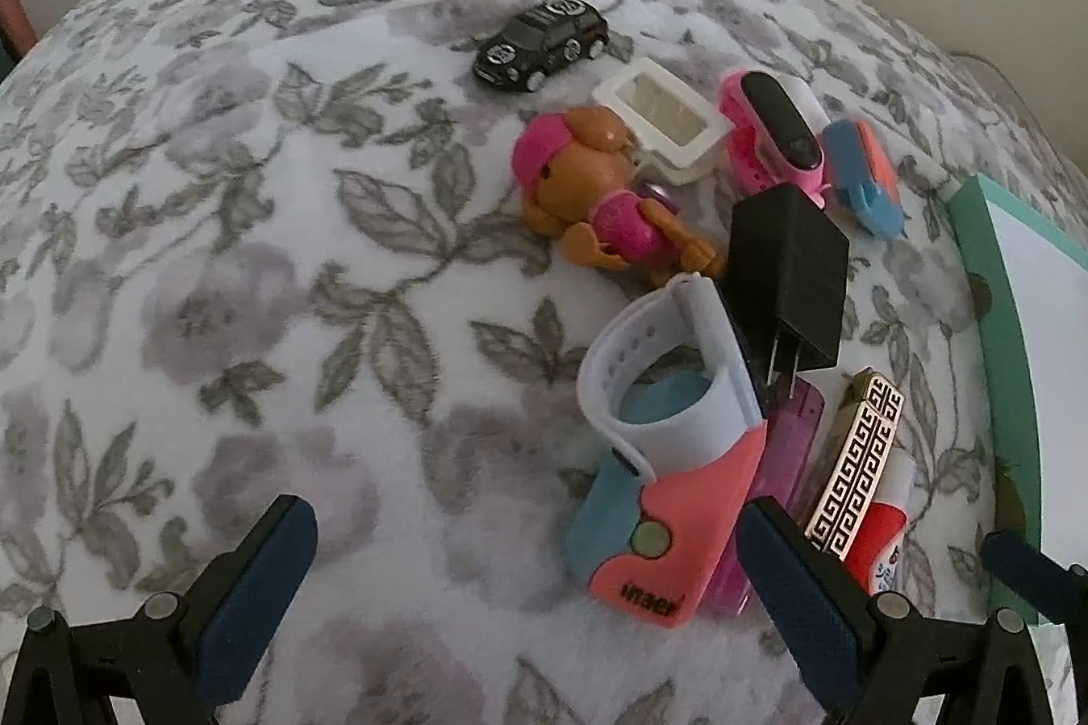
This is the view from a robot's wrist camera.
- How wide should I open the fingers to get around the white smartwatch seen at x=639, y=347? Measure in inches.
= 1.5
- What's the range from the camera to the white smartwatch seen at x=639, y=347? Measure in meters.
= 0.151
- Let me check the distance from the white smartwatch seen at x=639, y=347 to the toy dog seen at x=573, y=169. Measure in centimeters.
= 5.8
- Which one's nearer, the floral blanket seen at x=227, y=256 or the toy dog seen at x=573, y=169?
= toy dog
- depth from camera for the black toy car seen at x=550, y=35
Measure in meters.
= 0.186
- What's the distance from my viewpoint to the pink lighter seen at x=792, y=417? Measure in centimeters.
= 14.3
